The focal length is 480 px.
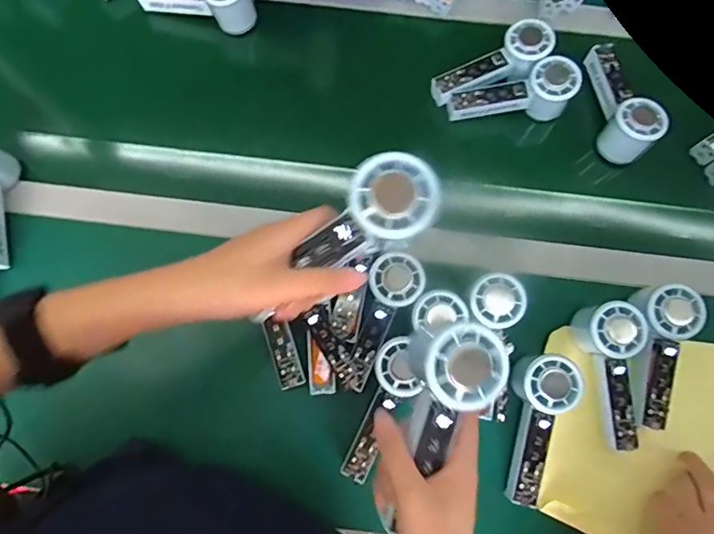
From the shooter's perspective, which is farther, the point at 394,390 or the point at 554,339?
the point at 554,339

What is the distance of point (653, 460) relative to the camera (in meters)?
0.503

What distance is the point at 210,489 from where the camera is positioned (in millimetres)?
403

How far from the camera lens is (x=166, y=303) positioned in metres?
0.294

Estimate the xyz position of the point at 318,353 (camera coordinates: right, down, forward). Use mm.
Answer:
(-41, 92, 511)

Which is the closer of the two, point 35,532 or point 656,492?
point 35,532

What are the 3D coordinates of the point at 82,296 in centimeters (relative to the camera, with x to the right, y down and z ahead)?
(-16.0, 1.8, 28.3)

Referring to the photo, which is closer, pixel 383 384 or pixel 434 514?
pixel 434 514

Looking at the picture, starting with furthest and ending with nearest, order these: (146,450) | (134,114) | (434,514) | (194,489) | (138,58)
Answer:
(134,114)
(138,58)
(146,450)
(194,489)
(434,514)

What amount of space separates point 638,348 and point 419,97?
0.485m

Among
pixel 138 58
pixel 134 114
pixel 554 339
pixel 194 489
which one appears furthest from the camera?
pixel 134 114

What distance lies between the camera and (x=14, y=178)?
0.574m

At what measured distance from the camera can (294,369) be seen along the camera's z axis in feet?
1.670

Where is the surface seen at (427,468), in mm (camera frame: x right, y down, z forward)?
(48, 137, 327)

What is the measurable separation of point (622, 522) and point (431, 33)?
652 mm

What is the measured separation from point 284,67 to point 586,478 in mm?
680

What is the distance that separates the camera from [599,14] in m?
0.644

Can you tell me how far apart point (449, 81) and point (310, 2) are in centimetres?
22.6

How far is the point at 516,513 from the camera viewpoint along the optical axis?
49.8 cm

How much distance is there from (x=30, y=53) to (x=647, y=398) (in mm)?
1109

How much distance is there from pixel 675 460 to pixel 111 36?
928mm

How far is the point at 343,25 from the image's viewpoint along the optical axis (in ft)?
2.295

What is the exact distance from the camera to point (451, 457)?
0.333 m
